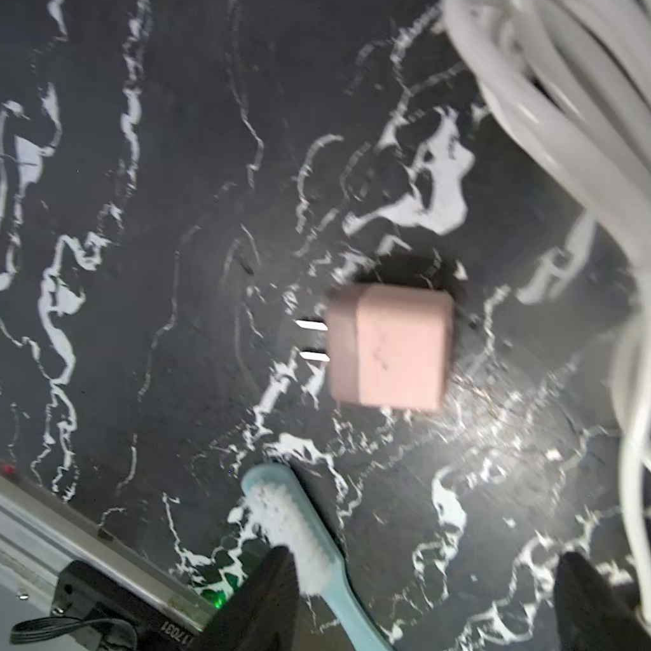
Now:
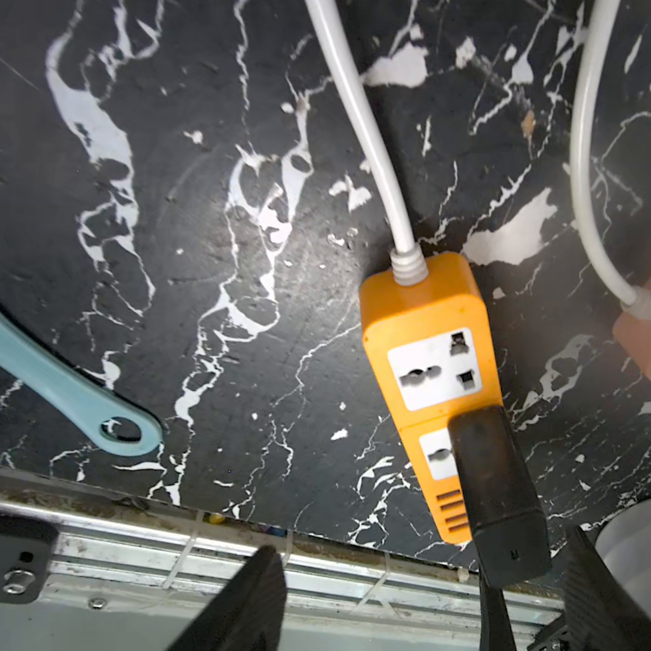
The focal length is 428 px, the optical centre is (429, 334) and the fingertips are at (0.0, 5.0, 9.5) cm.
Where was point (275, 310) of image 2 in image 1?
[529, 629]
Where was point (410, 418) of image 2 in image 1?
out of view
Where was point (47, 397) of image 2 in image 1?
[349, 635]
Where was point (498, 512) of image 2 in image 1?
out of view
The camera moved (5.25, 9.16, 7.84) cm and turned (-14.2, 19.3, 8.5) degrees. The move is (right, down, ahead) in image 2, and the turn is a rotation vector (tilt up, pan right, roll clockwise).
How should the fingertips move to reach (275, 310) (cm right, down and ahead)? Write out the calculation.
Match in image 1: (529, 629)
Lens distortion: small, but non-square pixels can throw off triangulation
Estimated depth: about 18.4 cm
Right of the camera = (x - centre x) * depth / focal length = (275 - 429) * 18.4 / 428 = -6.6 cm
Down from the camera = (y - centre y) * depth / focal length = (310 - 334) * 18.4 / 428 = -1.0 cm
Offset = (right, down, depth) - fingertips = (-6.6, -1.0, 18.4) - (0.0, 5.0, 9.5) = (-6.6, -6.0, 8.9) cm
Would closing now pinch that exact spot? no
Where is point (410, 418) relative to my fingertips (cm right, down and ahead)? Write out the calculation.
Match in image 1: out of view, so can't triangulate
Estimated depth: about 18.3 cm
Right of the camera: about -0.8 cm
Down from the camera: about 3.3 cm
Offset = (right, down, depth) - fingertips = (-0.8, 3.3, 18.3) - (0.0, 5.0, 9.5) = (-0.8, -1.7, 8.8) cm
Would closing now pinch that exact spot? no
